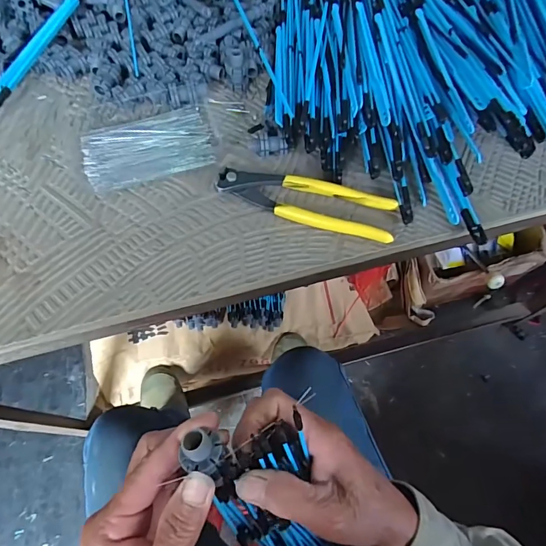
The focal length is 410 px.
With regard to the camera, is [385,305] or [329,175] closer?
[329,175]

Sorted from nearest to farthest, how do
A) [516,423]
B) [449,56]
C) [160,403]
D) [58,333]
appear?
1. [58,333]
2. [449,56]
3. [160,403]
4. [516,423]

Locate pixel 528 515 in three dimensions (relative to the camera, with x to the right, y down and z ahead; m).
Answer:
(0.560, 0.530, 0.886)

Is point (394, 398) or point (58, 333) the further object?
point (394, 398)

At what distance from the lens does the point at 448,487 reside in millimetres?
930

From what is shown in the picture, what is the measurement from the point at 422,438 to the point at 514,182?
2.562ft

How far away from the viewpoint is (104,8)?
0.464m

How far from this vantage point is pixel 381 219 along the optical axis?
369 millimetres

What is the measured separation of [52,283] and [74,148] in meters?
0.146

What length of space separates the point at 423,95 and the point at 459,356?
86.7 centimetres

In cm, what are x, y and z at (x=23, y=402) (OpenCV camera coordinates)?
(-62.2, 32.2, 101.0)

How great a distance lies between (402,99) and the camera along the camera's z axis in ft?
1.229

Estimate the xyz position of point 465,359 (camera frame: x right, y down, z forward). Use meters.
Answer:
(0.505, 0.226, 1.062)

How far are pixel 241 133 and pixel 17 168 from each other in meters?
0.222

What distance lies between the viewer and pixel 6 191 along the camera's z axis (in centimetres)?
38.4

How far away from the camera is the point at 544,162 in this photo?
0.397m

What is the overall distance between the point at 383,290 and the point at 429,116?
68.8 centimetres

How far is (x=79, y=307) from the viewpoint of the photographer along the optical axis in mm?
336

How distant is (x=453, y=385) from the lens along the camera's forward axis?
103.7cm

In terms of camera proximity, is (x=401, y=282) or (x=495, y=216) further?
(x=401, y=282)

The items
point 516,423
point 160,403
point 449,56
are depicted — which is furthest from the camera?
point 516,423

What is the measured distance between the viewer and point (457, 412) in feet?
3.320

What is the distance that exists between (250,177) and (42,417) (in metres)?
0.577
